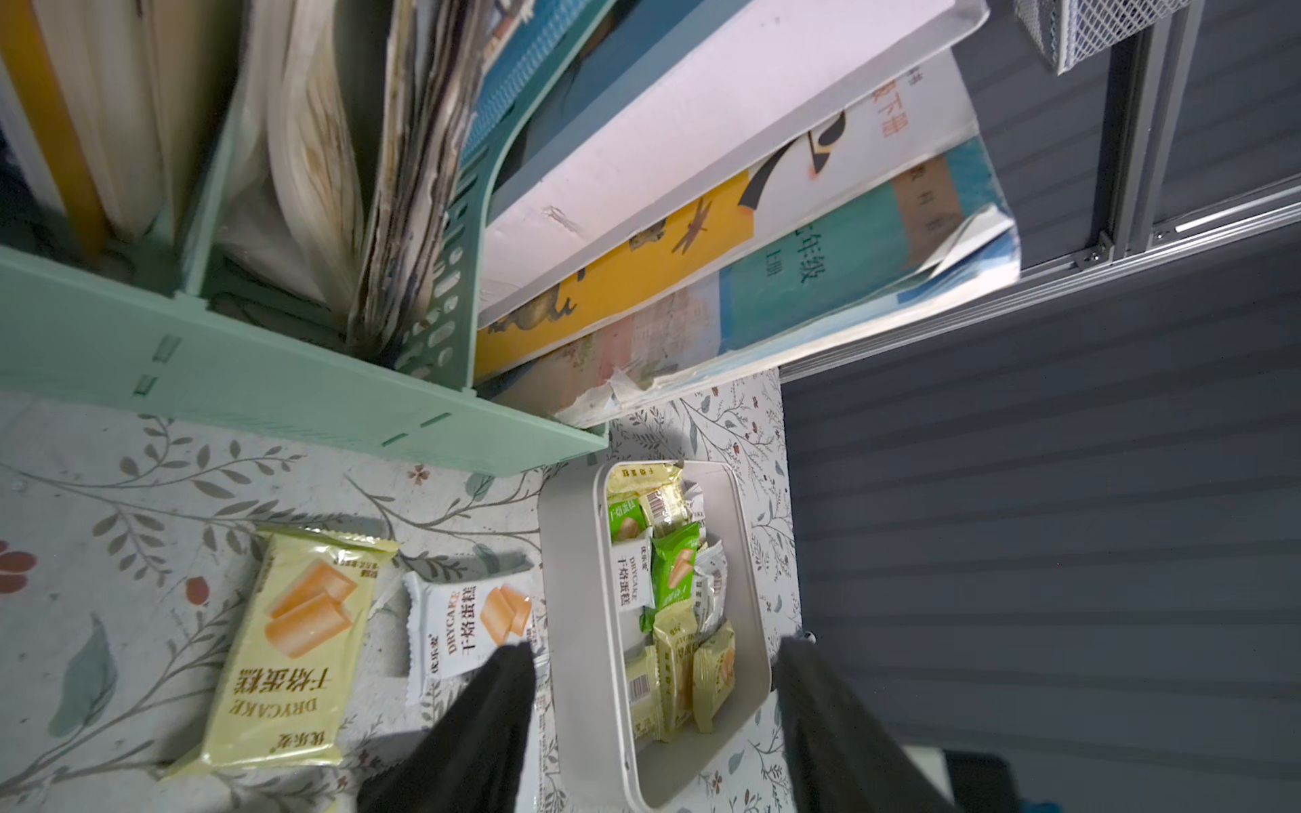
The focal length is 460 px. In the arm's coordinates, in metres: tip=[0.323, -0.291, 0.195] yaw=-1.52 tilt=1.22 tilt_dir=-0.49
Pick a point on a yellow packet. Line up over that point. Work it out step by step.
Yellow packet: pixel (291, 664)
Where the gripper would land: (314, 661)
Offset right in the image ~ -0.007 m
Offset up in the image ~ -0.001 m
Image right, in the arm's axes = (cos(yaw), sin(yaw)) = (cos(-1.52), sin(-1.52)) = (0.051, -0.999)
Image up, in the arm's axes = (-sin(yaw), cos(yaw)) = (0.999, 0.051)
Move = offset right * image right + offset up * image up = -0.007 * (0.051, -0.999) + (-0.001) * (0.999, 0.051) = (-0.001, 0.007) m
Target = tip + move = (0.323, -0.291) + (-0.001, 0.007) = (0.322, -0.284) m
Distance to move = sqrt((-0.001)**2 + 0.007**2) = 0.007 m
Lined up before the move (within 0.02 m)? 0.007 < 0.02, so yes
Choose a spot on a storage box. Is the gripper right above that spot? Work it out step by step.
Storage box: pixel (612, 774)
Where the gripper would land: (314, 661)
Offset right in the image ~ 0.149 m
Offset up in the image ~ -0.053 m
Image right, in the arm's axes = (cos(yaw), sin(yaw)) = (cos(-1.52), sin(-1.52)) = (0.051, -0.999)
Image up, in the arm's axes = (-sin(yaw), cos(yaw)) = (0.999, 0.051)
Move = offset right * image right + offset up * image up = 0.149 * (0.051, -0.999) + (-0.053) * (0.999, 0.051) = (-0.045, -0.152) m
Target = tip + move = (0.323, -0.291) + (-0.045, -0.152) = (0.278, -0.443) m
Distance to move = sqrt((-0.045)**2 + (-0.152)**2) = 0.159 m
Lined up (within 0.02 m)? 0.159 >= 0.02, so no
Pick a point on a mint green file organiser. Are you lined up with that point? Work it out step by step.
Mint green file organiser: pixel (300, 393)
Where the gripper would land: (314, 661)
Offset right in the image ~ -0.044 m
Offset up in the image ~ 0.079 m
Image right, in the arm's axes = (cos(yaw), sin(yaw)) = (cos(-1.52), sin(-1.52)) = (0.051, -0.999)
Image up, in the arm's axes = (-sin(yaw), cos(yaw)) = (0.999, 0.051)
Move = offset right * image right + offset up * image up = -0.044 * (0.051, -0.999) + 0.079 * (0.999, 0.051) = (0.077, 0.048) m
Target = tip + move = (0.323, -0.291) + (0.077, 0.048) = (0.400, -0.243) m
Distance to move = sqrt(0.077**2 + 0.048**2) = 0.091 m
Lined up (within 0.02 m)? 0.091 >= 0.02, so no
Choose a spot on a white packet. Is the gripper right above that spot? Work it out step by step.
White packet: pixel (471, 616)
Where the gripper would land: (314, 661)
Offset right in the image ~ 0.066 m
Offset up in the image ~ 0.019 m
Image right, in the arm's axes = (cos(yaw), sin(yaw)) = (cos(-1.52), sin(-1.52)) = (0.051, -0.999)
Image up, in the arm's axes = (-sin(yaw), cos(yaw)) = (0.999, 0.051)
Move = offset right * image right + offset up * image up = 0.066 * (0.051, -0.999) + 0.019 * (0.999, 0.051) = (0.022, -0.065) m
Target = tip + move = (0.323, -0.291) + (0.022, -0.065) = (0.345, -0.356) m
Distance to move = sqrt(0.022**2 + (-0.065)**2) = 0.069 m
Lined up (within 0.02 m)? 0.069 >= 0.02, so no
